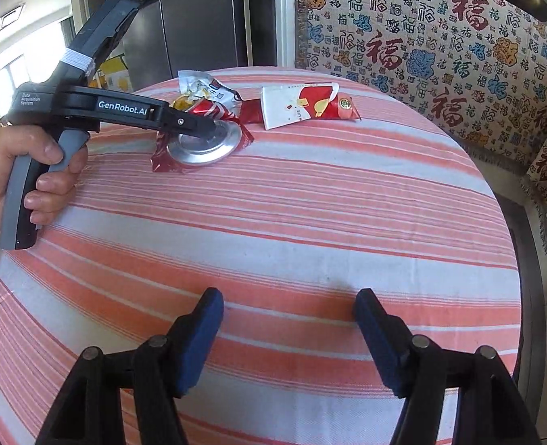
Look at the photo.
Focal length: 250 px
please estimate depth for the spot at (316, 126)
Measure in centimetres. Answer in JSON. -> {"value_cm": 22.2}
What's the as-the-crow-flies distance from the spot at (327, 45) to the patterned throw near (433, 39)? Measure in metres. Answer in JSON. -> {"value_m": 0.319}
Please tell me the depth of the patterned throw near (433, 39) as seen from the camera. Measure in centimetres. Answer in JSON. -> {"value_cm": 41.5}
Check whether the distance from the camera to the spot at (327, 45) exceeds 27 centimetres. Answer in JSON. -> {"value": true}
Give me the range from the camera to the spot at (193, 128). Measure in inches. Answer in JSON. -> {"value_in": 6.6}
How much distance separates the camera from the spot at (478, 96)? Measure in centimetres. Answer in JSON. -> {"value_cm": 44.7}
